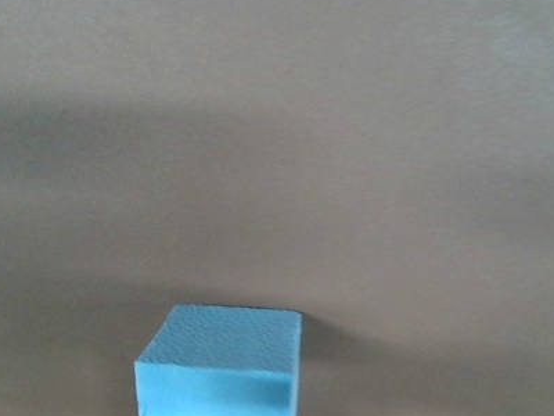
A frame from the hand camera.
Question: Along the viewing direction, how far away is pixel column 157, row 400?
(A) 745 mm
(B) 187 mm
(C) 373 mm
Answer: (B)

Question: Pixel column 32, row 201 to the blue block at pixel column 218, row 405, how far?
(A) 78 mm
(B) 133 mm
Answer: (B)

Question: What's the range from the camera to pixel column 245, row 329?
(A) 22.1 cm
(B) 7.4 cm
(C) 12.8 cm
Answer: (A)

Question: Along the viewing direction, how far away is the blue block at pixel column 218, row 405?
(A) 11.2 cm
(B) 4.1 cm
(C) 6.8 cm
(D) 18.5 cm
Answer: (D)

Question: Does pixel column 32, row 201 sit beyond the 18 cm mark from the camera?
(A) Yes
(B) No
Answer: (A)

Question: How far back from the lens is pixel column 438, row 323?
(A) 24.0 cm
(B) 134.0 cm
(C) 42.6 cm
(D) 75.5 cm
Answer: (A)

